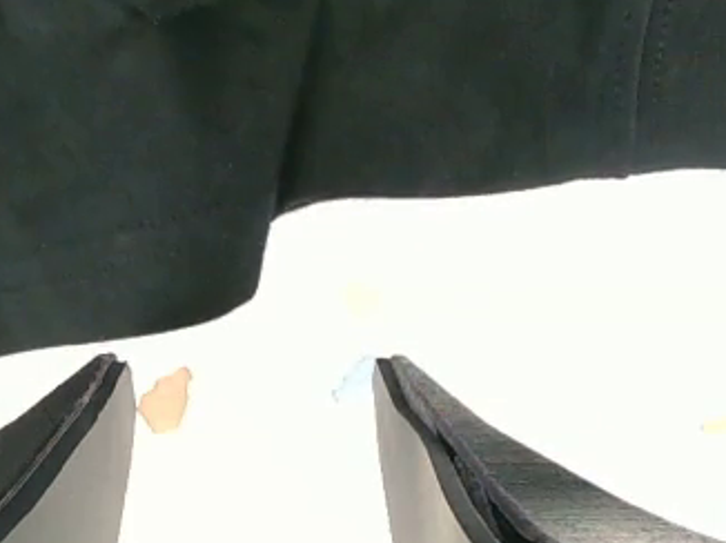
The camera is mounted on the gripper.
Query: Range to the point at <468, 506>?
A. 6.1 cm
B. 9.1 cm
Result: B.
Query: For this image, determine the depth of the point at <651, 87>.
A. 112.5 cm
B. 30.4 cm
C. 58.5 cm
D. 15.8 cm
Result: D.
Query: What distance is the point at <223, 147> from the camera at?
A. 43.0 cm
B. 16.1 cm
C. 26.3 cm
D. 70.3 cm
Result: B.
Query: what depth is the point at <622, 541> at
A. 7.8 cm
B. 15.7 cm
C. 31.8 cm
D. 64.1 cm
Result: A.
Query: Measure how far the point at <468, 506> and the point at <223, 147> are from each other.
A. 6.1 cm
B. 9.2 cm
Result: B.
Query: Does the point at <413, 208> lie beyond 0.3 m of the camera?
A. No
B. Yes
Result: A.
